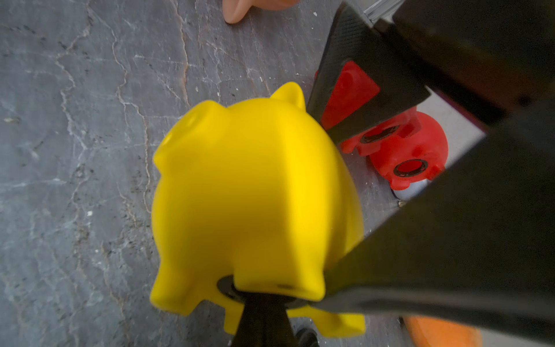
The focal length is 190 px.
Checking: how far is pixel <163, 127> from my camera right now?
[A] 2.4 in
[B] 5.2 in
B
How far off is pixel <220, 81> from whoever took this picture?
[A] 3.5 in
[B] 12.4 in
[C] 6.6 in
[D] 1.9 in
C
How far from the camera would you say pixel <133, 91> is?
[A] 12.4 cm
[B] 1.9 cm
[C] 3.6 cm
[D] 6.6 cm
A
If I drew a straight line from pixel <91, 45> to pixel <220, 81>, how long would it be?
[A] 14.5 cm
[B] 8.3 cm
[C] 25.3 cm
B
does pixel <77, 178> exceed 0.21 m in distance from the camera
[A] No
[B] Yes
A
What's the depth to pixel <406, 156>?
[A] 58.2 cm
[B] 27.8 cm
B
